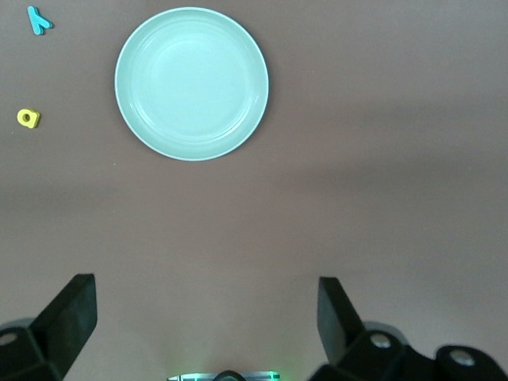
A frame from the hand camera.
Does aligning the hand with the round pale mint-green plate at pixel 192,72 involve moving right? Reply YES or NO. NO.
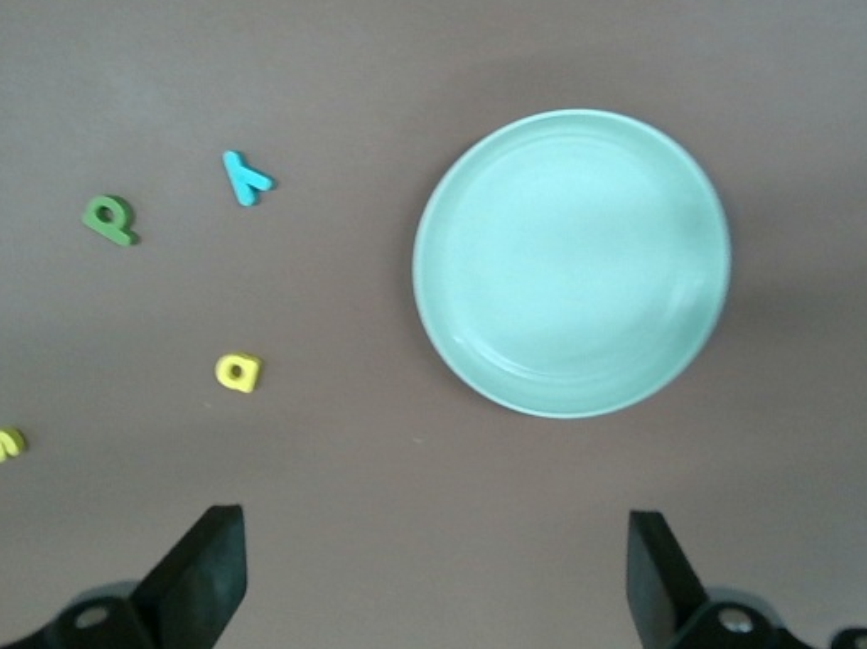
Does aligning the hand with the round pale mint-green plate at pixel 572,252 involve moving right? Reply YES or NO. YES.
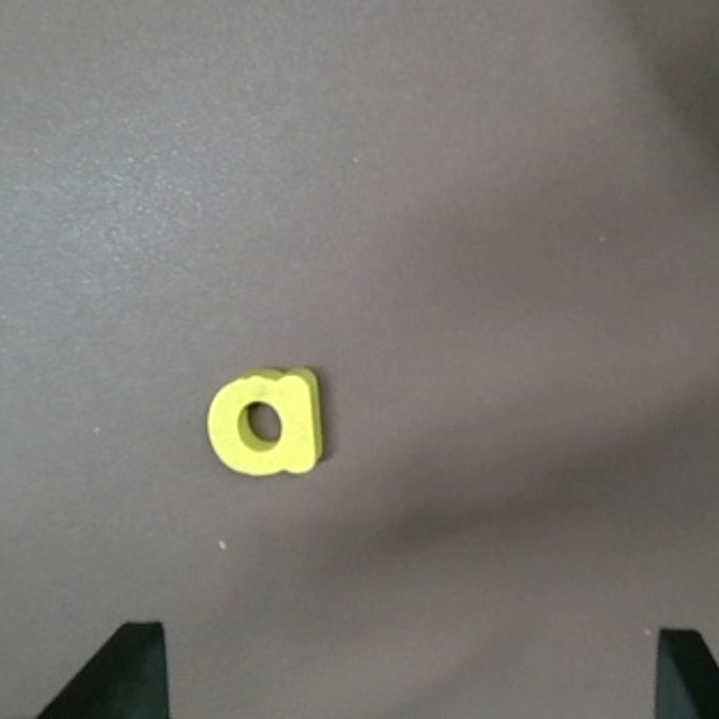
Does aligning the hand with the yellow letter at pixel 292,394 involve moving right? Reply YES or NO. NO.
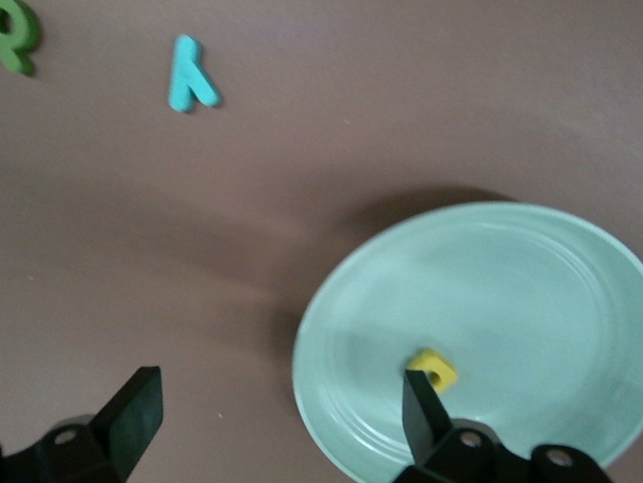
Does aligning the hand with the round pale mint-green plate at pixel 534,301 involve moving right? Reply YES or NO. YES.
